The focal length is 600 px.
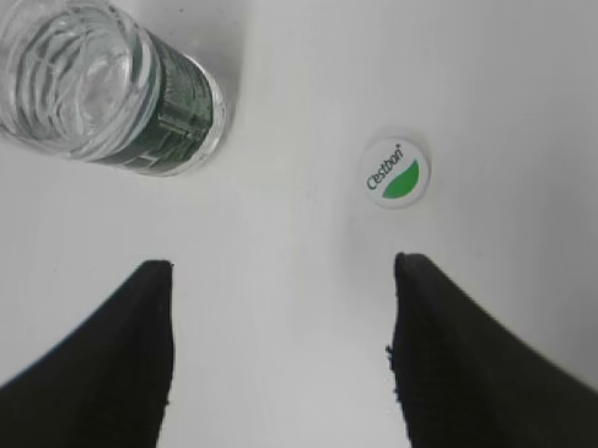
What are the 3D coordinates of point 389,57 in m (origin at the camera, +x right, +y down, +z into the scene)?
(0.041, -0.076, 0.270)

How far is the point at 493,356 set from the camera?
8.5cm

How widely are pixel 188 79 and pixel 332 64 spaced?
74mm

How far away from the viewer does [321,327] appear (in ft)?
0.92

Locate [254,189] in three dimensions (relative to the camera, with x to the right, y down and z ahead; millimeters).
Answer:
(-21, -16, 285)

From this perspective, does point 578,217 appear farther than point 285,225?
No

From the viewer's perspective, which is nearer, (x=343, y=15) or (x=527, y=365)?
(x=527, y=365)

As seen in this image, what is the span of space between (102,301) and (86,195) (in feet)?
0.18

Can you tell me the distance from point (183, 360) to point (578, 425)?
0.24 metres

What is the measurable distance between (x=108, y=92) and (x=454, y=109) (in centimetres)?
14.9

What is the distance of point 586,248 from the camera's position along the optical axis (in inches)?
9.99

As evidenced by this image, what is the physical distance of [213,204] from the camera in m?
0.29

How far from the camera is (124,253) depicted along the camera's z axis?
0.986 ft

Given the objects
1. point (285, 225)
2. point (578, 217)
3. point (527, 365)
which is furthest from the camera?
point (285, 225)

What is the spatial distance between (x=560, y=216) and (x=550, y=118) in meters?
0.04

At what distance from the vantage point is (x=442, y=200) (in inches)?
10.48

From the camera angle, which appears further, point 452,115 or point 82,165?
point 82,165

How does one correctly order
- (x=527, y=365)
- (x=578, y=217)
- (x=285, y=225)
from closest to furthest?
1. (x=527, y=365)
2. (x=578, y=217)
3. (x=285, y=225)

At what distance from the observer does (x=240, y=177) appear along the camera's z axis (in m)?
0.29

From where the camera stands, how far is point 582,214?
0.25 metres

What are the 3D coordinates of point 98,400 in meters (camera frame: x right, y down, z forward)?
(-0.025, 0.022, 0.079)

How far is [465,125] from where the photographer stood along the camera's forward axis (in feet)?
0.86

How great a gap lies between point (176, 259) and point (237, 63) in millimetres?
100
